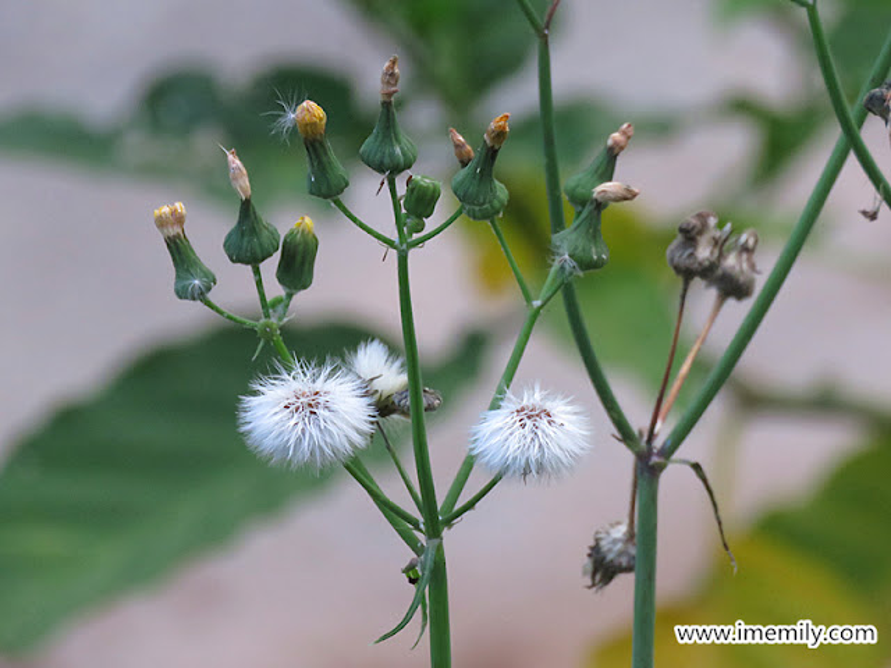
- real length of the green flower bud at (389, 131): 0.013 meters
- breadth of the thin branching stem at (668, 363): 0.001 meters
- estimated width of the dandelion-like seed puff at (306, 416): 0.015 meters
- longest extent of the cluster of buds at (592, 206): 0.018 meters
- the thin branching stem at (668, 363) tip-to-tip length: 0.021 meters
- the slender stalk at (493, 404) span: 0.027 meters
